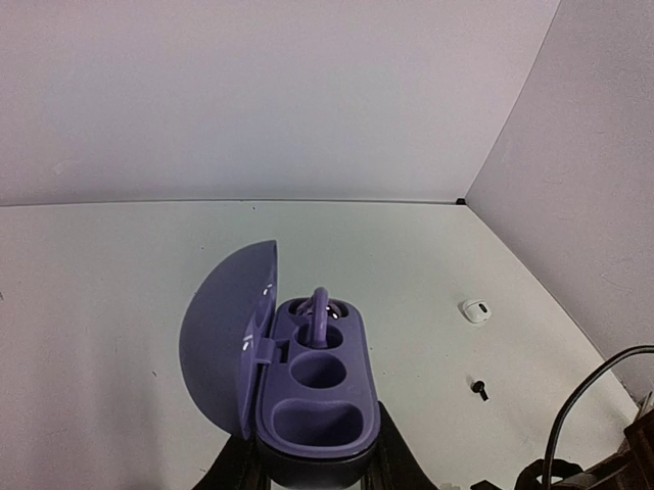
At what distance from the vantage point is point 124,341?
340mm

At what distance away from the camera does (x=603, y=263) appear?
1.977 feet

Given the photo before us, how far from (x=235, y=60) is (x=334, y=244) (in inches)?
13.55

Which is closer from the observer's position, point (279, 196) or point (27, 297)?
point (27, 297)

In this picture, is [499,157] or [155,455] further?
[499,157]

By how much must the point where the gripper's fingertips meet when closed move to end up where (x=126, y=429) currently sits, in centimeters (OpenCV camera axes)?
(-18.5, 13.1, 17.3)

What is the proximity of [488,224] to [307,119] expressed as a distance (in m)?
0.61

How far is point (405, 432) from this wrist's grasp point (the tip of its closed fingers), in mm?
326

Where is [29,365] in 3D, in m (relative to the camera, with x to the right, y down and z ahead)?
(-0.311, 0.137, 0.268)

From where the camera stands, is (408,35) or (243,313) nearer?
(243,313)

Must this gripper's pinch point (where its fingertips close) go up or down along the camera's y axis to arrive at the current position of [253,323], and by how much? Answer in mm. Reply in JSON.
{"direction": "up", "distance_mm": 34}

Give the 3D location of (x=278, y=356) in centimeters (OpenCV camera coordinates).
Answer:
(-0.9, 2.8, 7.9)

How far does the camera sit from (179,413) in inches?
11.81

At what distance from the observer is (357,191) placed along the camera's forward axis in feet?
2.51

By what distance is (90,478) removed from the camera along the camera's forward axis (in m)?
0.21

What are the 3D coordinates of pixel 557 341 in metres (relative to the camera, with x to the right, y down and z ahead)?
(0.480, 0.205, 0.561)

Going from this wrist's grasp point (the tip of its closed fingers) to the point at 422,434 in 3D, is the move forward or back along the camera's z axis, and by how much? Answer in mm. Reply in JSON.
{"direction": "forward", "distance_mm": 261}

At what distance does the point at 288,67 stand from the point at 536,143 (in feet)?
2.10

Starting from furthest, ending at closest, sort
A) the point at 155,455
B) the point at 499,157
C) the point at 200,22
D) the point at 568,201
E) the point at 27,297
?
the point at 499,157 → the point at 568,201 → the point at 200,22 → the point at 27,297 → the point at 155,455

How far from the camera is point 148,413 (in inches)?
11.33

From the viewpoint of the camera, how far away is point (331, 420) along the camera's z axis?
69 millimetres

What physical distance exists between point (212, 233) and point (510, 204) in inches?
29.35

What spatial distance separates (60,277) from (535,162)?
99.3 cm

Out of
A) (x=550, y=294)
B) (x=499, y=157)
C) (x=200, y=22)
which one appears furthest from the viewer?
(x=499, y=157)

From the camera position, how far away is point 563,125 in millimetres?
658

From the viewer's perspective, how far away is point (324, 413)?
0.224 ft

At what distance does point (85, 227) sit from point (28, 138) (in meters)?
0.17
